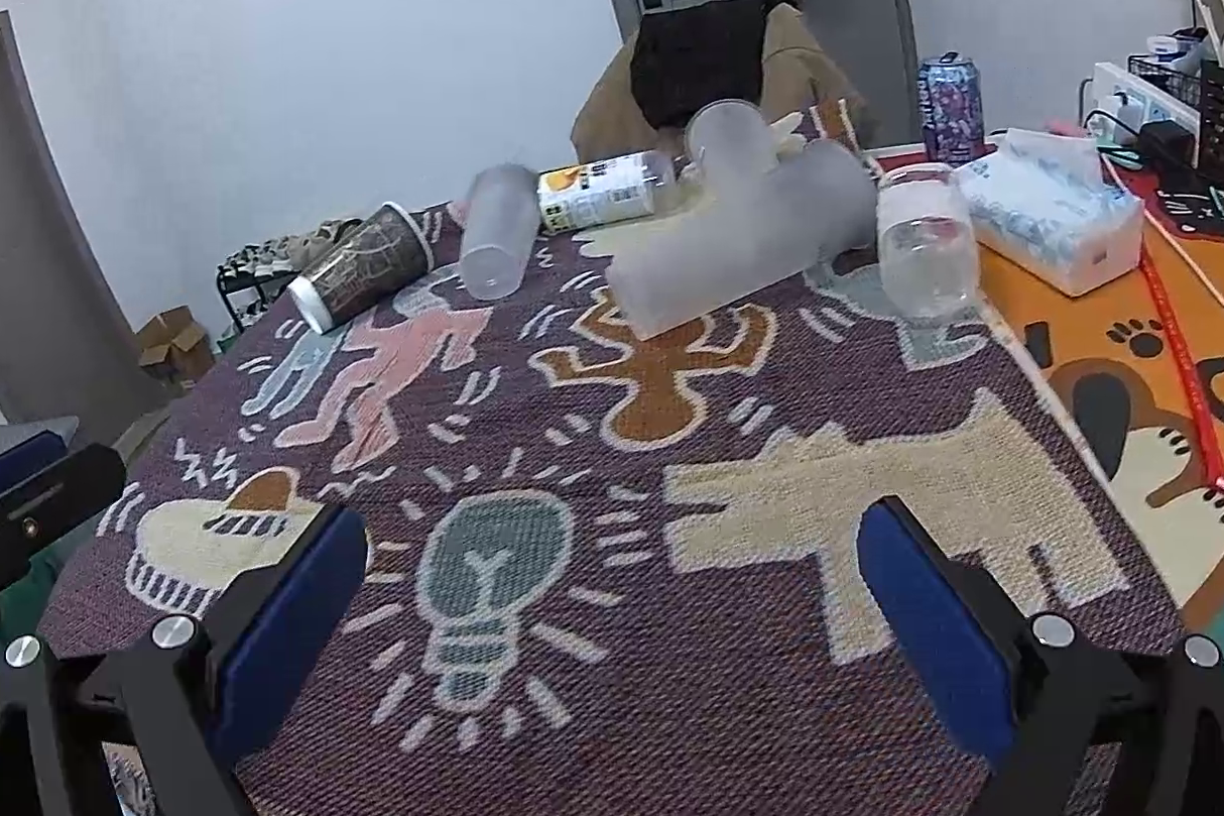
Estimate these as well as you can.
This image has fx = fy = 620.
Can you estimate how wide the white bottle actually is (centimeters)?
My estimate is 6.5 centimetres.
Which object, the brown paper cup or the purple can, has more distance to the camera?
The brown paper cup is further.
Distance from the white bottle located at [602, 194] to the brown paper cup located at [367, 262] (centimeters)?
It's about 24.1 centimetres.
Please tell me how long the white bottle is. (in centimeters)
Maybe 14.1 centimetres.
